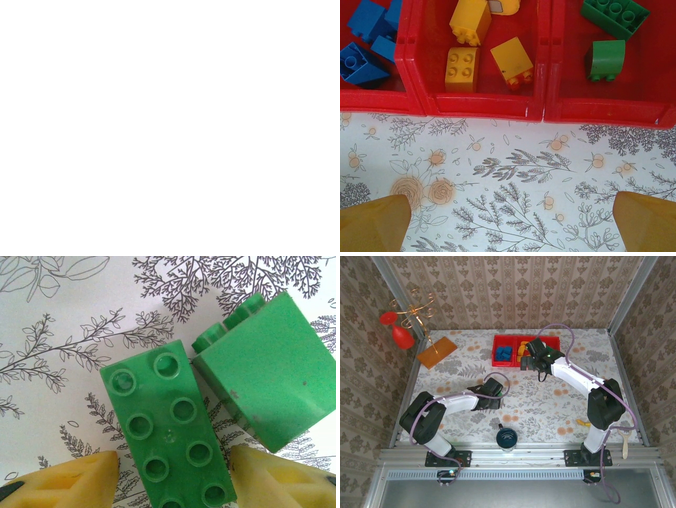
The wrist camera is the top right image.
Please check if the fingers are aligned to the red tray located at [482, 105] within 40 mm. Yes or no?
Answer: yes
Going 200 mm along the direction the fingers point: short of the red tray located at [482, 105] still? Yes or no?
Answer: no
